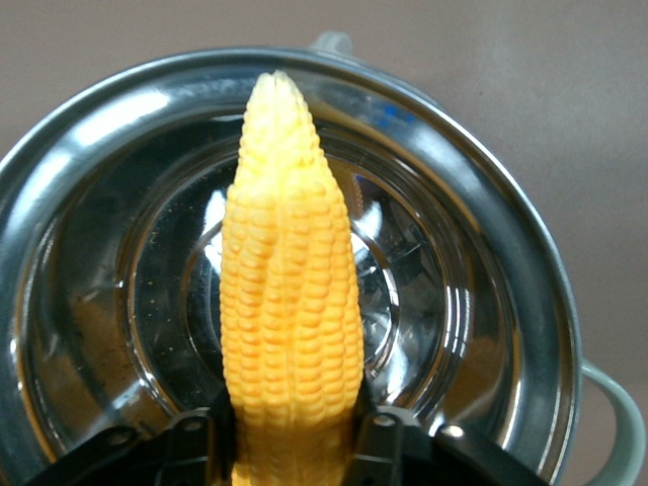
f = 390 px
Pick the nearer of the point at (379, 437) and the point at (621, 353). Reply in plain English.
Answer: The point at (379, 437).
Straight-line distance, the point at (525, 47) to the point at (566, 149)? Reply in plain English.
Answer: Straight line: 0.069 m.
Find the corn and give the pixel.
Answer: (289, 304)
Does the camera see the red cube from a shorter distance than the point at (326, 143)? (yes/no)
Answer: No red cube in view, so I can't say.
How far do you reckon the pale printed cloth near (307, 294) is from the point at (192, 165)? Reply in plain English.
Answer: This photo doesn't show any pale printed cloth.
